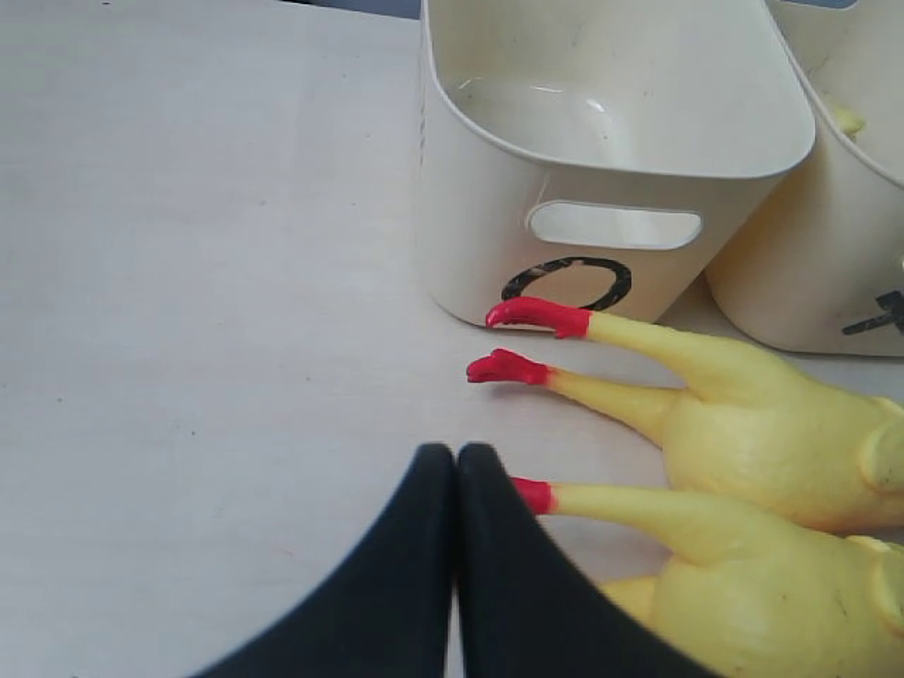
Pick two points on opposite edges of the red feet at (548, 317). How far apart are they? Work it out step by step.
Real size ≈ 4.4 cm
Endpoints: (493, 309), (586, 324)
Size in the image = sqrt((586 - 493)^2 + (324 - 309)^2) = 94 px
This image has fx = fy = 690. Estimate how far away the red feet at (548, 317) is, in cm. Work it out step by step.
Distance from the camera = focal length * real size / size in the image = 690 * 4.4 / 94 = 32.3 cm
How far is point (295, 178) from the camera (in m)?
0.444
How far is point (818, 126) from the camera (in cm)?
32.3
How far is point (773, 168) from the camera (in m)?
0.298
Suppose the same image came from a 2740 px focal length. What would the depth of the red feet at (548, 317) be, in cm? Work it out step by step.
Distance from the camera = focal length * real size / size in the image = 2740 * 4.4 / 94 = 128.3 cm
